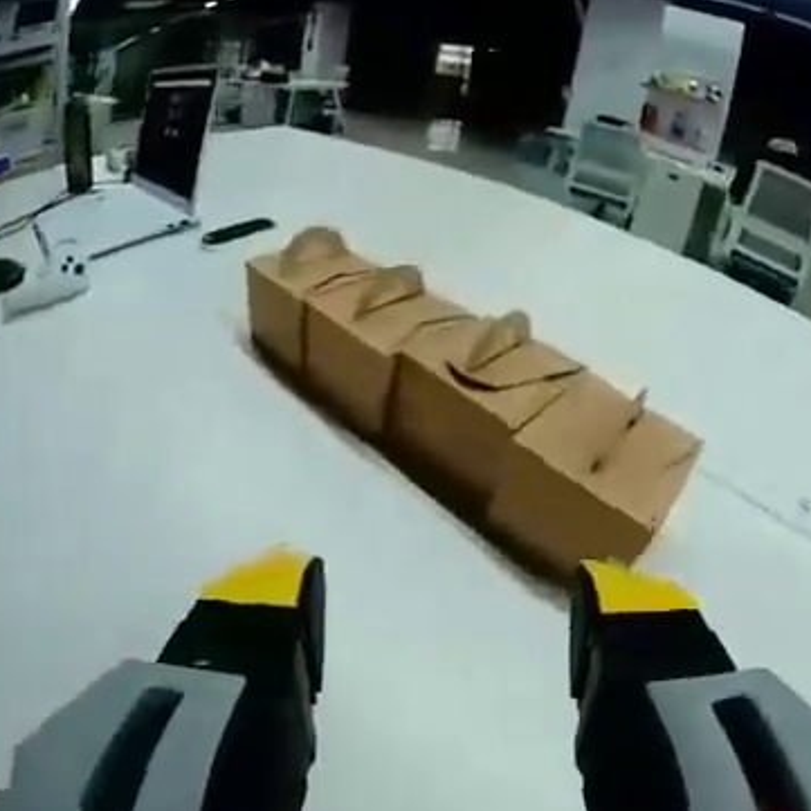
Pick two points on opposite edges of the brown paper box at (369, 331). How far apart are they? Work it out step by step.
True size ~ 12.9 cm
Edge pixels: (320, 397), (416, 270)
Apparent size = sqrt((416 - 320)**2 + (397 - 270)**2) = 159 px
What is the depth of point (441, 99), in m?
4.843
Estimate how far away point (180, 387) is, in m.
0.363
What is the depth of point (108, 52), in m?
3.762
